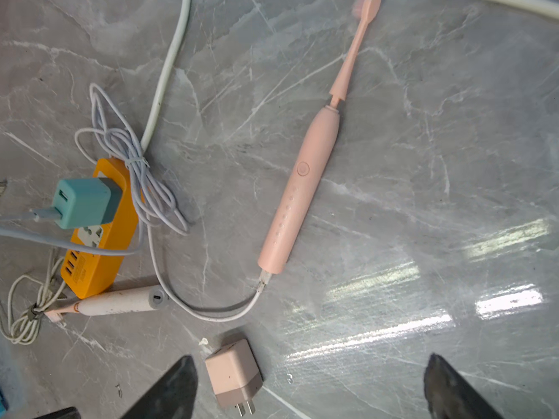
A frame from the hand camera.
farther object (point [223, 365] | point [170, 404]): point [223, 365]
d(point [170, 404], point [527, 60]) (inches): 10.0
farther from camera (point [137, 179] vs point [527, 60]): point [137, 179]
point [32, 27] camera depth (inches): 16.4
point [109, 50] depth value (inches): 13.9
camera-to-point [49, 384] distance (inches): 18.7
